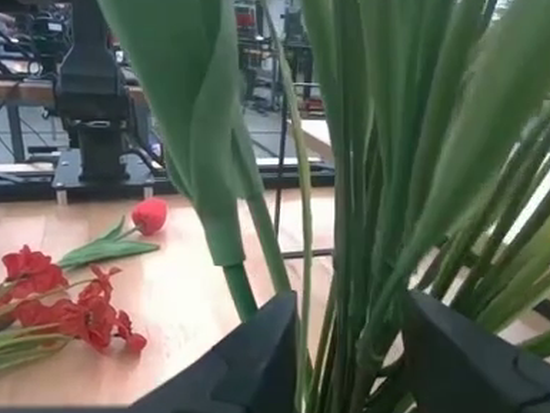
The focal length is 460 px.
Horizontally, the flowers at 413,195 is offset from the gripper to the right.
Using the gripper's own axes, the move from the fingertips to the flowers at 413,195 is 0.012 m to the right, 0.027 m up and 0.006 m forward.
